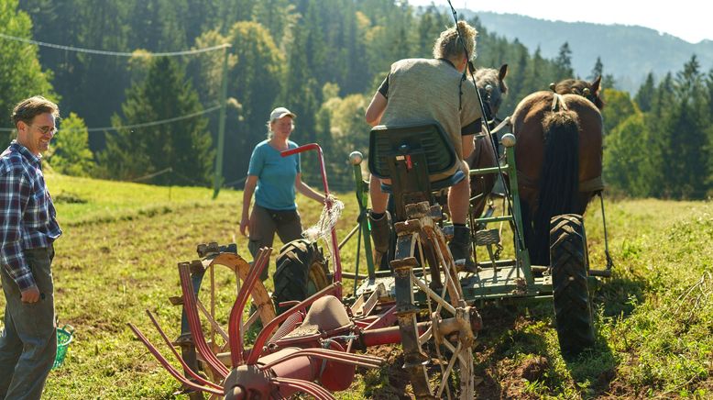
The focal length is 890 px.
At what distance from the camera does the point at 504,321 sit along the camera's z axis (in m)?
7.67

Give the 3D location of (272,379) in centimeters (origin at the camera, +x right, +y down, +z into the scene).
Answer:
(-39, 84, 418)

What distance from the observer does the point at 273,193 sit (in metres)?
8.52

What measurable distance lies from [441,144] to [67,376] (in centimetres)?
350

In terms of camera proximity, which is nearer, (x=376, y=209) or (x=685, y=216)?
(x=376, y=209)

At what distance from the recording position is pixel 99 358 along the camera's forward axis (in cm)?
745

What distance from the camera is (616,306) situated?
7371mm

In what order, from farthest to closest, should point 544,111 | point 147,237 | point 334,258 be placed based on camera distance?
point 147,237
point 544,111
point 334,258

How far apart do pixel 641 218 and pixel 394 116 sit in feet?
35.9

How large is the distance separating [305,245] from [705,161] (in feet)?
208

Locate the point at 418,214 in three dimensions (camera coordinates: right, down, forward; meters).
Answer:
(0.33, 0.08, 4.71)

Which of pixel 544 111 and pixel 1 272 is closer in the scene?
pixel 1 272

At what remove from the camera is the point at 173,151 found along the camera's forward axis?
67.6 metres

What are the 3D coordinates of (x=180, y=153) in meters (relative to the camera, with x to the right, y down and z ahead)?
(-13.47, -3.55, 68.06)

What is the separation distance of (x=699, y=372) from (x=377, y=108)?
2.70 meters

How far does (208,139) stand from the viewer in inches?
2731

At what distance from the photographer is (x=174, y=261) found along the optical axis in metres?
13.3

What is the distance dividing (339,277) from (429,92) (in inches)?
58.2

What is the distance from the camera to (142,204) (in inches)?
1189

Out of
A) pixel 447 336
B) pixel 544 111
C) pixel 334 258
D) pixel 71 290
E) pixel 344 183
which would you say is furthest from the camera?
pixel 344 183

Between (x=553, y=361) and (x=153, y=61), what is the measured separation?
2717 inches

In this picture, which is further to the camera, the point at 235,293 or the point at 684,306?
the point at 235,293

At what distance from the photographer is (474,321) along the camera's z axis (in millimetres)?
4965
